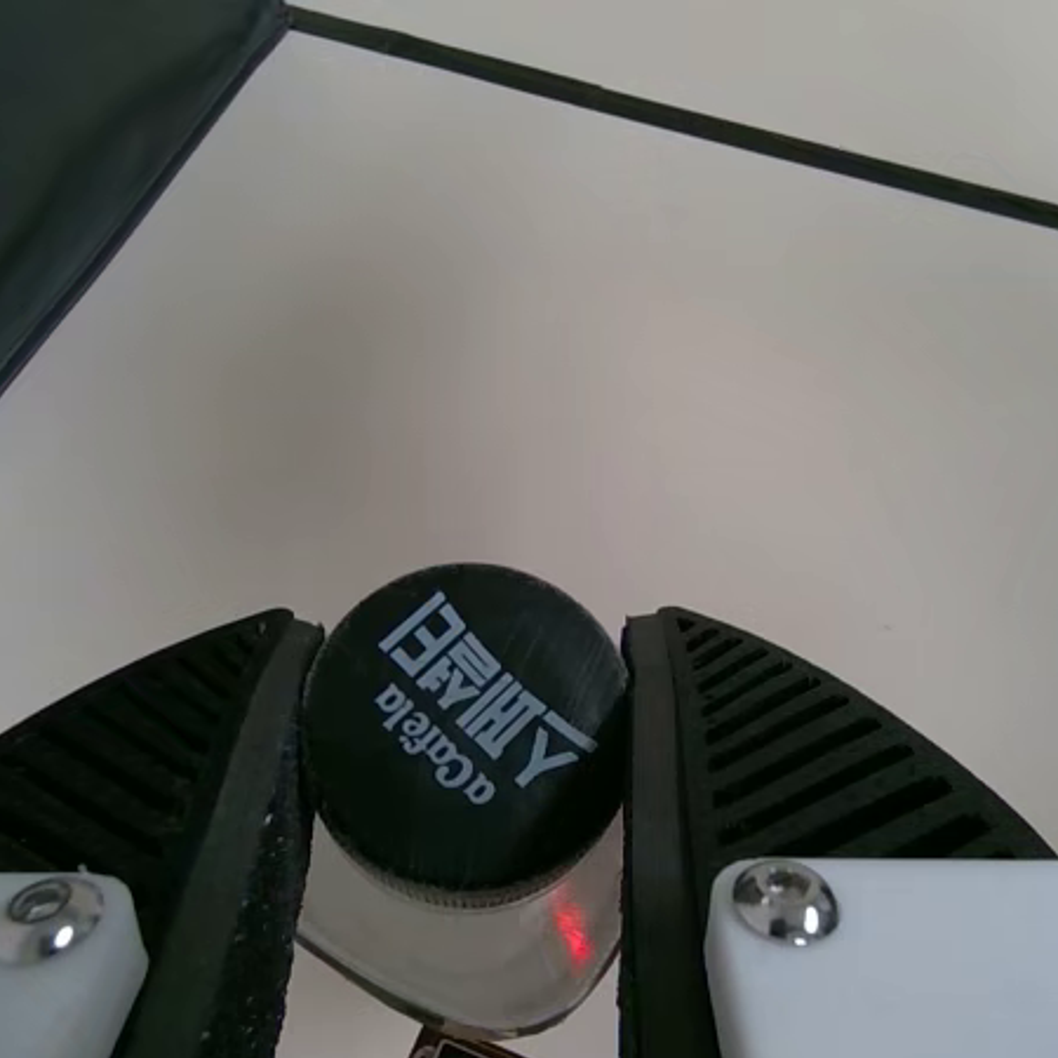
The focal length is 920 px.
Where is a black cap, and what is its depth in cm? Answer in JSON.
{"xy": [461, 699], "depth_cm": 10.7}
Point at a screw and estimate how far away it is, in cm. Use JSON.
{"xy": [786, 904], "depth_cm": 6.8}
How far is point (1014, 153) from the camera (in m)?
0.425
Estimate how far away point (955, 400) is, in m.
0.357
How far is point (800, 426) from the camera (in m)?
0.348
